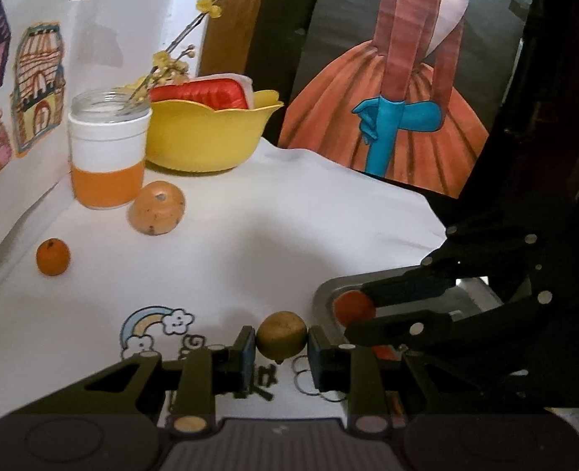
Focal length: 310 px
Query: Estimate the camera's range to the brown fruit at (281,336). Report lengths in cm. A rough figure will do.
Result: Approx. 15cm.
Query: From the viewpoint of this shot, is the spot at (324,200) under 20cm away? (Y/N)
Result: N.
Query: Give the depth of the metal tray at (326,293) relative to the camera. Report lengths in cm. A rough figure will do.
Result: Approx. 23cm.
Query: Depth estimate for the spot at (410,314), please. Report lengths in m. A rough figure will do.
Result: Approx. 0.14m.
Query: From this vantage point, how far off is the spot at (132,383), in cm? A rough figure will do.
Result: Approx. 7cm.
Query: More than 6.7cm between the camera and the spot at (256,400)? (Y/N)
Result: Y.
